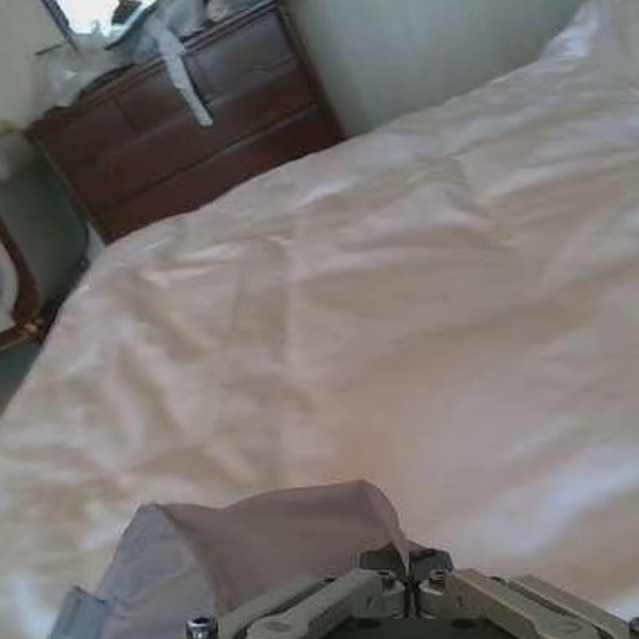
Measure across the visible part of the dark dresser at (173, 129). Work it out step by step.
Real size: about 113.1 cm
Edge pixels: (65, 180), (310, 66)
Apparent size = sqrt((310 - 65)^2 + (180 - 66)^2) = 270 px
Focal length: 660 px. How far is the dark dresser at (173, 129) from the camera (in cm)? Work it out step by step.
Depth = focal length * real size / apparent size = 660 * 113.1 / 270 = 276.5 cm
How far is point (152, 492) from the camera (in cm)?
62.9
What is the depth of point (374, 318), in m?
0.731
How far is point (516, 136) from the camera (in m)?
1.009
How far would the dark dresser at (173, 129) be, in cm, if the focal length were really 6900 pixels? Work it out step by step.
Depth = focal length * real size / apparent size = 6900 * 113.1 / 270 = 2890.3 cm
